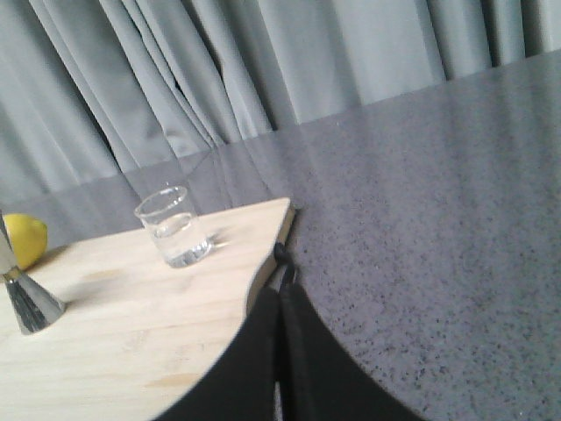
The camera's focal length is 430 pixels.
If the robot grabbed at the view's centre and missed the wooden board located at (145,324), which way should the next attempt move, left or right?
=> left
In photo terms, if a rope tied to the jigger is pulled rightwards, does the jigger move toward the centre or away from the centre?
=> toward the centre
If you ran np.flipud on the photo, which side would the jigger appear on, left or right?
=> left
